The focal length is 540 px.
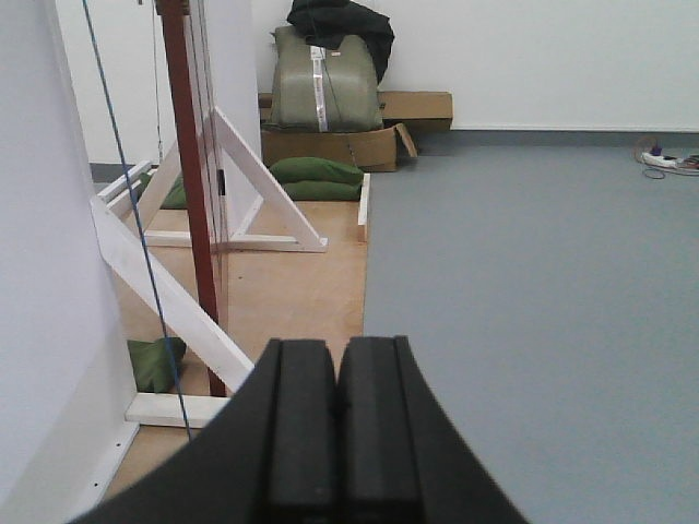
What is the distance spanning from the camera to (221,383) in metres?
1.334

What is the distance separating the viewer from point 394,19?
3.176 meters

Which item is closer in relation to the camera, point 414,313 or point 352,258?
point 414,313

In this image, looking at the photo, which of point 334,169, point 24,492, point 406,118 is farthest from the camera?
point 406,118

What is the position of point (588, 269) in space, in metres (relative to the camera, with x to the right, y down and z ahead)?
(0.912, 0.107, 1.999)

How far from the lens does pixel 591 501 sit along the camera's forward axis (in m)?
1.118

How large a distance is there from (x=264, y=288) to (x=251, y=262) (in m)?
0.208

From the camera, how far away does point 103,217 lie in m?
1.114

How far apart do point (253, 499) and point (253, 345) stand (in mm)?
1538

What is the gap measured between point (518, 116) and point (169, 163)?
225.3 cm

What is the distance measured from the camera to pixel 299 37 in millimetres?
3009

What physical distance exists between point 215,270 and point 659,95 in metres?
3.045

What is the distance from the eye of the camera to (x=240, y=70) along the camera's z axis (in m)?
2.206

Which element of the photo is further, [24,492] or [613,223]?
[613,223]

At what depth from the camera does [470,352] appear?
5.126ft

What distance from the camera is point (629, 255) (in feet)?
6.852

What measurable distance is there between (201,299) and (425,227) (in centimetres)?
131.3

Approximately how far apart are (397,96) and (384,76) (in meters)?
0.245

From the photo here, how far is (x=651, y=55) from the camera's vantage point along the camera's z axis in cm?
313.3

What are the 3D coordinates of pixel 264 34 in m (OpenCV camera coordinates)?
(-0.442, -1.239, 3.283)

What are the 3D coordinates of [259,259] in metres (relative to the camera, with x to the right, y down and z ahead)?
(-0.298, 0.074, 2.050)

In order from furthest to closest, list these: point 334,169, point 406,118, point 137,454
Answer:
point 406,118 > point 334,169 > point 137,454

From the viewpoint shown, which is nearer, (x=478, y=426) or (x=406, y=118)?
(x=478, y=426)
